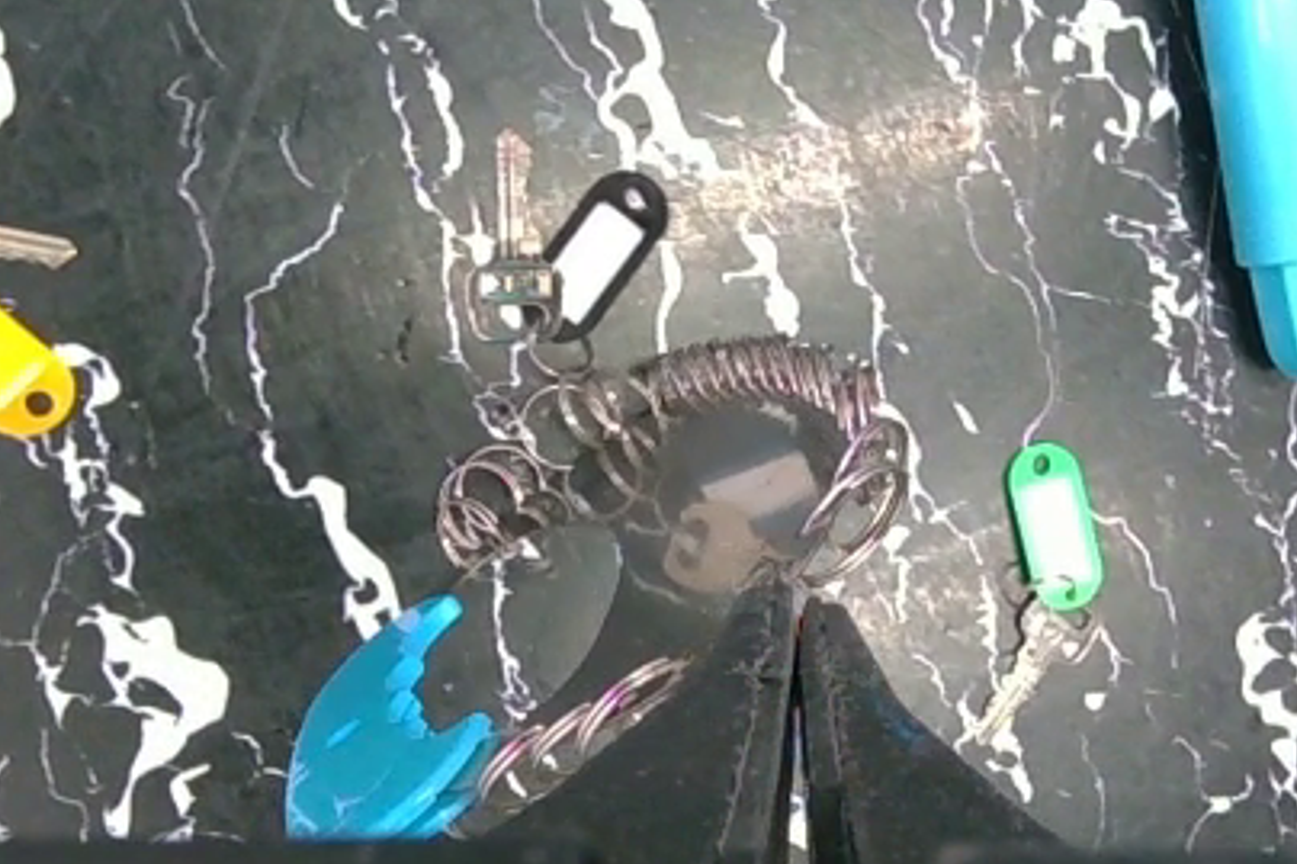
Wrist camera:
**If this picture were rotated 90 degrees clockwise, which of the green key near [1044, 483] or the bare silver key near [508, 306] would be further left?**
the green key

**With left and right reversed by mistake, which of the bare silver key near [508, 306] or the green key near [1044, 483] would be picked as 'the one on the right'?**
the bare silver key

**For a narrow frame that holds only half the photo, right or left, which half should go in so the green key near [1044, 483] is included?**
right

